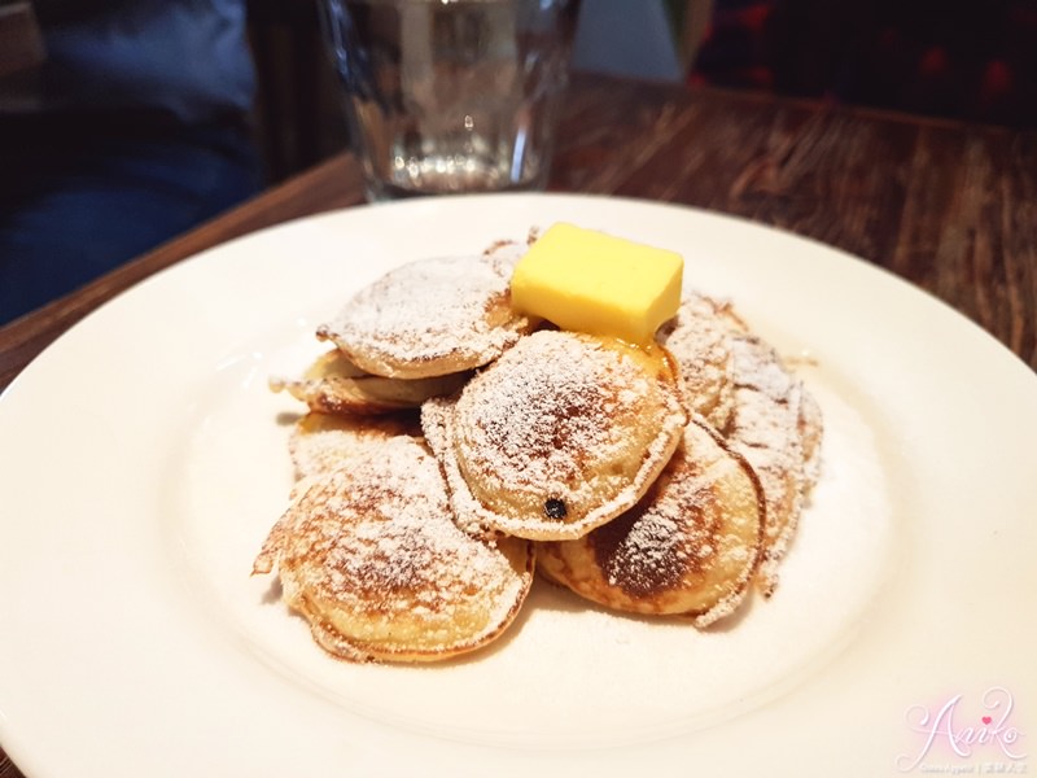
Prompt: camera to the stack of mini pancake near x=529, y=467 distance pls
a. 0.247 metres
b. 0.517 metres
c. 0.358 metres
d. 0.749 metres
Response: a. 0.247 metres

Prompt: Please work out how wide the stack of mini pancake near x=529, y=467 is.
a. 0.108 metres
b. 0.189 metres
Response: a. 0.108 metres

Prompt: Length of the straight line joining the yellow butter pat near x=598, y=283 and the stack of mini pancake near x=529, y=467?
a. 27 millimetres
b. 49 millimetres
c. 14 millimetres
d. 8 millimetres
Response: b. 49 millimetres

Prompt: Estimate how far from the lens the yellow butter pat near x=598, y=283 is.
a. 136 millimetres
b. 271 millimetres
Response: b. 271 millimetres

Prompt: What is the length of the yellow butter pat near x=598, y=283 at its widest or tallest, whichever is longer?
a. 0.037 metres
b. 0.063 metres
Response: a. 0.037 metres

